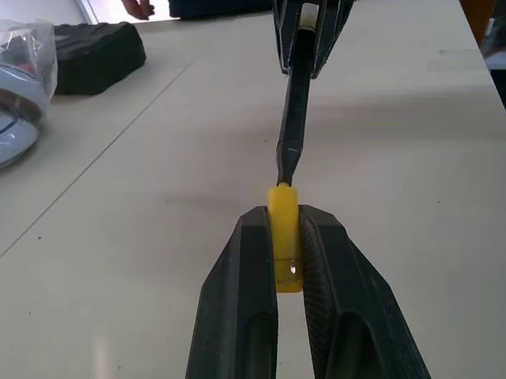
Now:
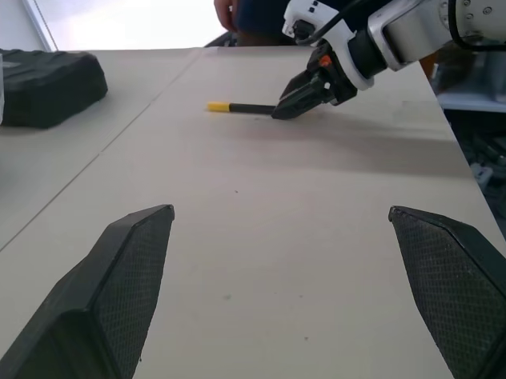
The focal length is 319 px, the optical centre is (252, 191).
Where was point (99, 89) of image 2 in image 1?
[138, 56]
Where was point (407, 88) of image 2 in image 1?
[447, 39]
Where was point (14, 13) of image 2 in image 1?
out of view
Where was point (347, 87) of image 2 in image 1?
moved
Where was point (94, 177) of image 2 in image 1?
[137, 134]
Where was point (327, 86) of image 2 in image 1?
moved
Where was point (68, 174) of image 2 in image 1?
[115, 133]
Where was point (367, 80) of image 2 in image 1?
moved
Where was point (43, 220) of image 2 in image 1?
[96, 171]
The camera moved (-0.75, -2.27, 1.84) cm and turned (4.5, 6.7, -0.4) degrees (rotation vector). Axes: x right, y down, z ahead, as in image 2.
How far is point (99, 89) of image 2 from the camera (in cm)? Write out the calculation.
Same point in image 1: (138, 56)
Lens distortion: small
With the camera's turn undone = (138, 56) rotated by (-4.5, -6.7, 0.4) degrees = (99, 78)
Parallax in y = 78 − 89 = -11 px
Pixels from centre = 78 − 191 = -113 px
Depth = (focal length × move down − pixels from centre × move ahead) ÷ parallax = (319 × (-2.27) − (-113) × 1.84) ÷ (-11) = (-724.13 − (-207.92)) ÷ (-11) = -516.21 ÷ (-11) = 46.9 cm
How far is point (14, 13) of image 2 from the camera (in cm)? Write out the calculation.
Same point in image 1: out of view, so can't triangulate
Depth ≈ 94.9 cm
